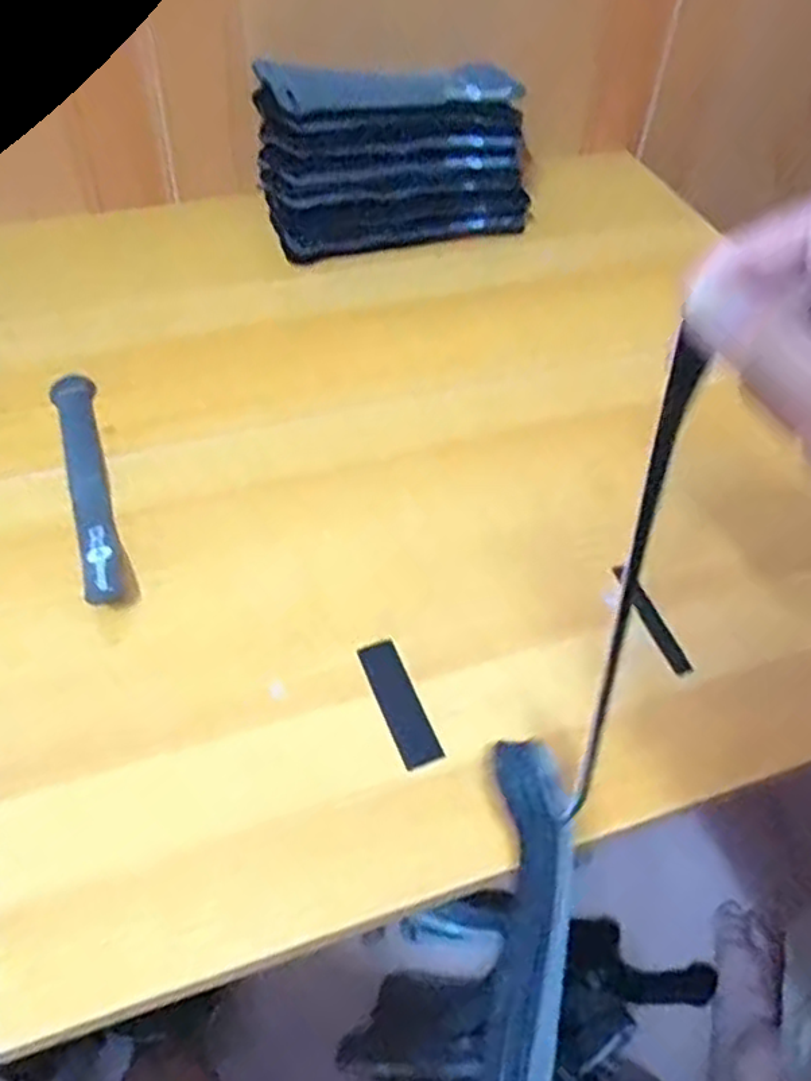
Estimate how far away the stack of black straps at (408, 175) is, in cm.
65.1
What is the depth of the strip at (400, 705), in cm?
40.3
